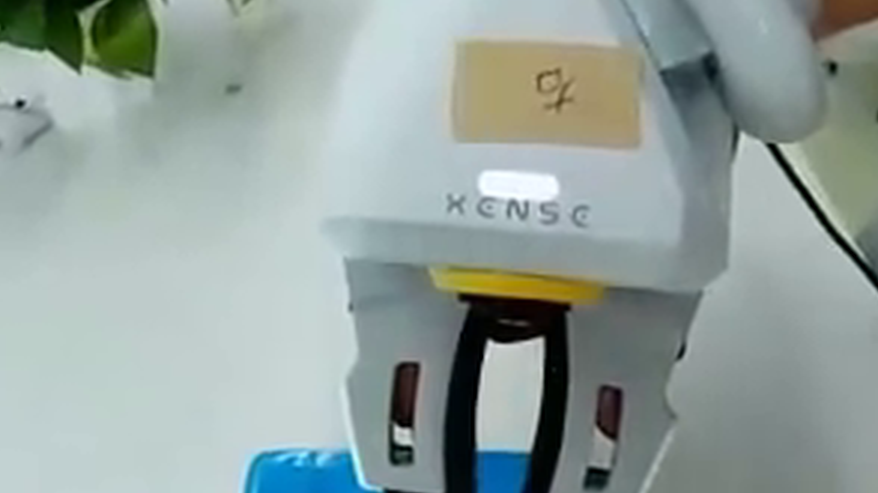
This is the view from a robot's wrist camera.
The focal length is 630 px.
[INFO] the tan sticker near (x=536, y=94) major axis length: 26 mm
